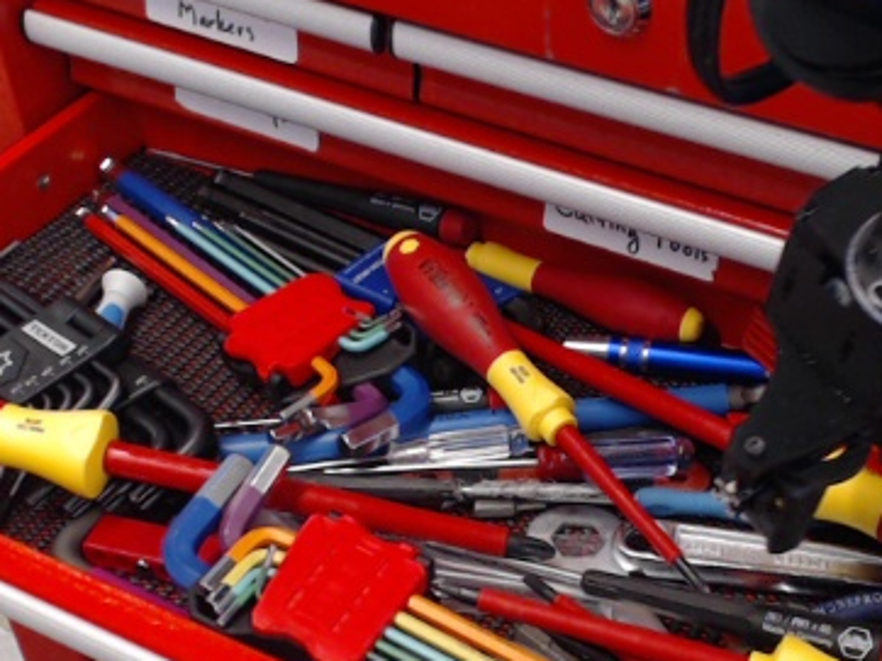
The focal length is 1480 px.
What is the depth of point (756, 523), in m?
0.443
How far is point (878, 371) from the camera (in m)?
0.376
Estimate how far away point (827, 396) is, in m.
0.395
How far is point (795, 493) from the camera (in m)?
0.398
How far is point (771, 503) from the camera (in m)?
0.407
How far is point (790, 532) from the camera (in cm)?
41.9
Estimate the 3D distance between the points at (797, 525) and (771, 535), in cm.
0.8
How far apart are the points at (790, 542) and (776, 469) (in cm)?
4.1
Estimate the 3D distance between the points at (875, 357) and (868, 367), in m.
0.006
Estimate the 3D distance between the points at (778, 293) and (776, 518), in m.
0.061
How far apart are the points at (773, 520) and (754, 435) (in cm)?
3.3
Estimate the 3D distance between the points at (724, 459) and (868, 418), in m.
0.044
